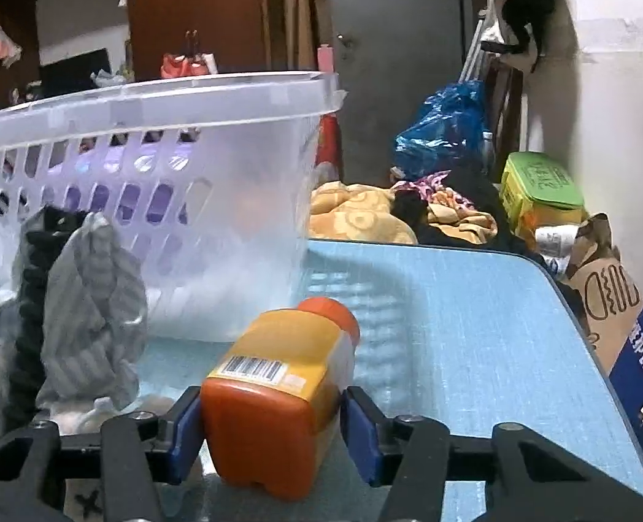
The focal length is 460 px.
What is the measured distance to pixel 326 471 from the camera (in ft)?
0.507

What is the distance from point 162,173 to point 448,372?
158 millimetres

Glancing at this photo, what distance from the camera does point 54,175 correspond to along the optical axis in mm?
184

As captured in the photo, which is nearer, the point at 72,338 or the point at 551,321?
the point at 72,338

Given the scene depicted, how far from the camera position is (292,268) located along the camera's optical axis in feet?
0.774

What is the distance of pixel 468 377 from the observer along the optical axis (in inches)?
8.08

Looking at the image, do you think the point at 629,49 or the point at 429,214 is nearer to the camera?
the point at 629,49

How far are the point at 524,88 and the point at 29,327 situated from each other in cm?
157.9

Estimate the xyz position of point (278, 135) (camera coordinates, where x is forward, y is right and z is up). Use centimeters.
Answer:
(18.0, -1.7, 5.1)

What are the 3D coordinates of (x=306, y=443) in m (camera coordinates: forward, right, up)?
(0.116, -0.003, -0.049)

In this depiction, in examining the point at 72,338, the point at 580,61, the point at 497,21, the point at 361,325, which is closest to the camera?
the point at 72,338

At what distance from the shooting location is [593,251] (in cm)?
84.1

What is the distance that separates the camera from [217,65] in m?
2.225

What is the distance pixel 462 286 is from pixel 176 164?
194 mm

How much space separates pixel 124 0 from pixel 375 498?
2.810m

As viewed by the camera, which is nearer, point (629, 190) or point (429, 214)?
point (629, 190)

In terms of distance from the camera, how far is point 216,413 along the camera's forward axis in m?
0.117

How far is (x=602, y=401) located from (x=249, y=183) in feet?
0.633

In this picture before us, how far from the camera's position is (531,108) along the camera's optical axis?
1.325 meters

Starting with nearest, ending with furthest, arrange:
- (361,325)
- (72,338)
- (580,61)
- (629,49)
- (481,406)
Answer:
(72,338) < (481,406) < (361,325) < (629,49) < (580,61)

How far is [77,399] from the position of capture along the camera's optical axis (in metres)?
0.122

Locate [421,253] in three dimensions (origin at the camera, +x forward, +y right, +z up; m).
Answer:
(0.327, 0.073, 0.006)

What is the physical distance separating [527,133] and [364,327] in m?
1.408
